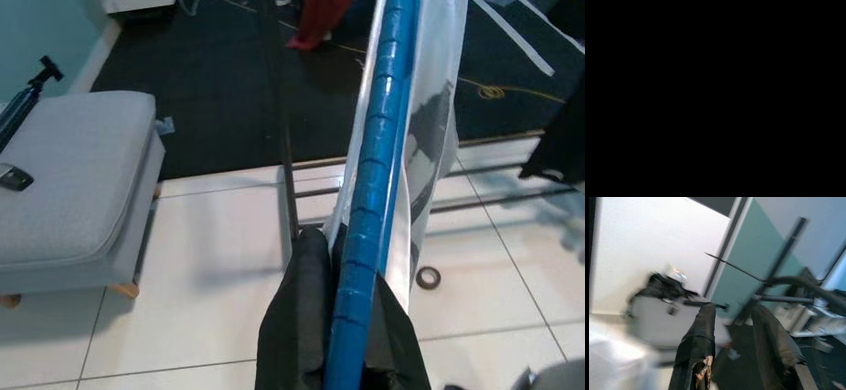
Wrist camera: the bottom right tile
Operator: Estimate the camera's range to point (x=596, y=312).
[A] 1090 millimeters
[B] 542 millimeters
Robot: [A] 1090 millimeters
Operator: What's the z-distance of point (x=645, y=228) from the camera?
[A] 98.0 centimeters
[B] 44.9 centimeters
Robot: [A] 98.0 centimeters
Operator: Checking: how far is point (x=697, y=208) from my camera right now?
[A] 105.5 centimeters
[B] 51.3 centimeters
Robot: [A] 105.5 centimeters
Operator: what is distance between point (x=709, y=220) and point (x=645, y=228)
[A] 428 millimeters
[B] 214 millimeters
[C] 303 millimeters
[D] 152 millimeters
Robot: [A] 428 millimeters
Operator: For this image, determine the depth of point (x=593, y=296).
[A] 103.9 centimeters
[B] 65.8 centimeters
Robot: [A] 103.9 centimeters
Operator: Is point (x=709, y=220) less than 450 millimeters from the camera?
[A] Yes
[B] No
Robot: [B] No
